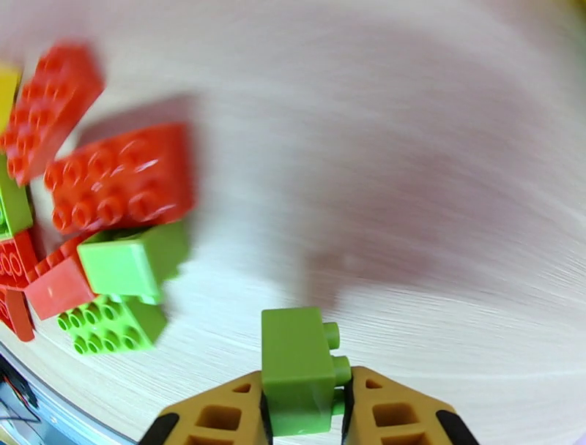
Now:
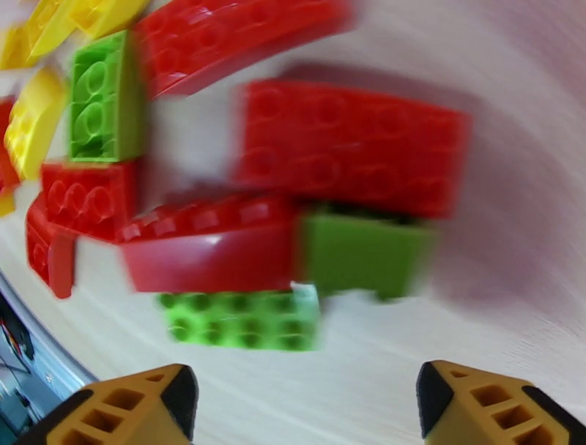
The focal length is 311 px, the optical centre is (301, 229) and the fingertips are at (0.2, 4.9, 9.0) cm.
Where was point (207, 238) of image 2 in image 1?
[47, 275]
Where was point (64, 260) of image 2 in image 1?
[19, 310]
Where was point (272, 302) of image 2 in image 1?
[104, 312]
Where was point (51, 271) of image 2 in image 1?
[12, 320]
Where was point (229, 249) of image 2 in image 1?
[55, 280]
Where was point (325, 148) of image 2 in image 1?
[80, 197]
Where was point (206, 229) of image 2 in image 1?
[47, 269]
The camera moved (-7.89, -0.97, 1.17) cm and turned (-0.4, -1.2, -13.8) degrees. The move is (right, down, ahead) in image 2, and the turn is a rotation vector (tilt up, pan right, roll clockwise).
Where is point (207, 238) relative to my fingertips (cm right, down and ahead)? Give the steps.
Match in image 1: (47, 275)
Lens distortion: too large to triangulate
Estimated depth ≈ 8.3 cm
Right of the camera = (x - centre x) × depth / focal length = (207 - 301) × 8.3 / 311 = -2.5 cm
Down from the camera = (y - centre y) × depth / focal length = (238 - 229) × 8.3 / 311 = 0.2 cm
Offset = (right, down, depth) - fingertips = (-2.5, 0.2, 8.3) - (0.2, 4.9, 9.0) = (-2.7, -4.7, -0.7) cm
Between the fingers? no
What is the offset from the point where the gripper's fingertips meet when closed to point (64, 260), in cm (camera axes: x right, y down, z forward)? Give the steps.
Match in image 1: (19, 310)
Lens distortion: too large to triangulate
Estimated depth ≈ 13.0 cm
Right of the camera ≈ -13.2 cm
Down from the camera ≈ 1.7 cm
Offset = (right, down, depth) - fingertips = (-13.2, 1.7, 13.0) - (0.2, 4.9, 9.0) = (-13.4, -3.2, 4.0) cm
Between the fingers? no
